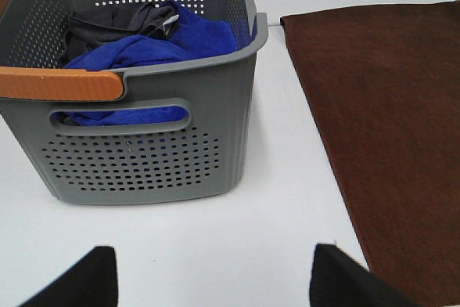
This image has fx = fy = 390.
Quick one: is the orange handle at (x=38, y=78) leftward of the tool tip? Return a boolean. true
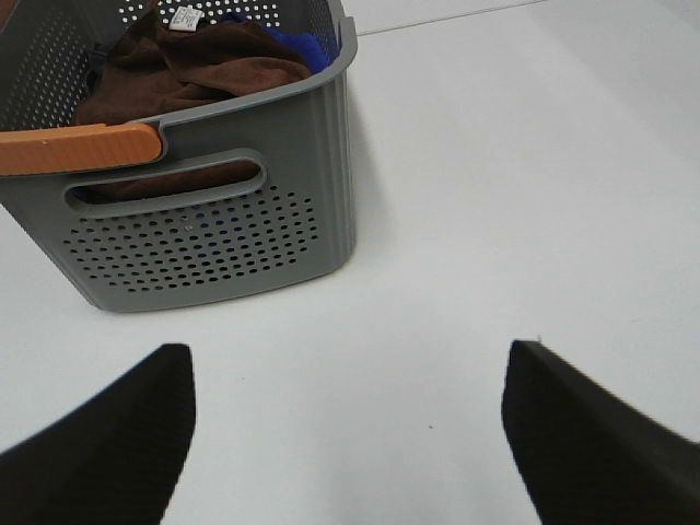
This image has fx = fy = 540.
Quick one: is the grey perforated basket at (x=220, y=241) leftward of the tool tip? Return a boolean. true
